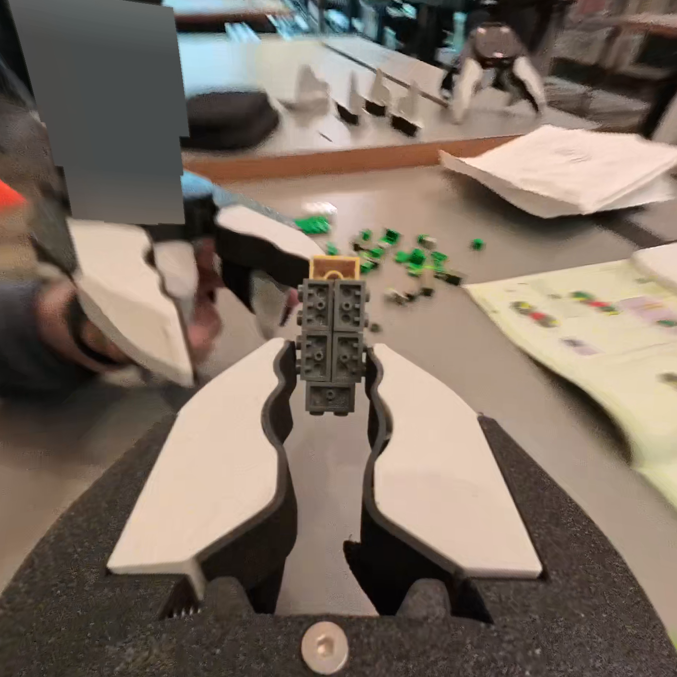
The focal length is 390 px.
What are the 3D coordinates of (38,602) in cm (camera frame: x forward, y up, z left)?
(5.2, -3.9, 4.4)

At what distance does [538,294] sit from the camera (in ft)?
1.145

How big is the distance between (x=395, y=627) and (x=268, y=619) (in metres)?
0.017

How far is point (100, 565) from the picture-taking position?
0.189ft

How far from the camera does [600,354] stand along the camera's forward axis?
0.280 m

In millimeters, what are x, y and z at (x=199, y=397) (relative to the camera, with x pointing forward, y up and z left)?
(97, -15, 35)

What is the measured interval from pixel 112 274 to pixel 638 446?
0.877ft

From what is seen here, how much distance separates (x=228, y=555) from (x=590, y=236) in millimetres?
488

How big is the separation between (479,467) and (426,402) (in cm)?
2.3

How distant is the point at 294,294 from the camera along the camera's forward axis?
201 mm

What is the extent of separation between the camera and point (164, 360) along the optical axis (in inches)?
4.63

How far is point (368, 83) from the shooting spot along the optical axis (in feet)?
2.935

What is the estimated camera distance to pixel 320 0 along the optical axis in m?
5.445

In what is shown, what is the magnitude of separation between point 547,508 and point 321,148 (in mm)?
553

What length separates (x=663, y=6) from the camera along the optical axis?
12.297 feet

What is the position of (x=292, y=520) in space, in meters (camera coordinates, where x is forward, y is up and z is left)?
(0.076, -0.037, 0.010)

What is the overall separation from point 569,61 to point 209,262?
5.724 meters

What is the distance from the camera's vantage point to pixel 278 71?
3.190 feet
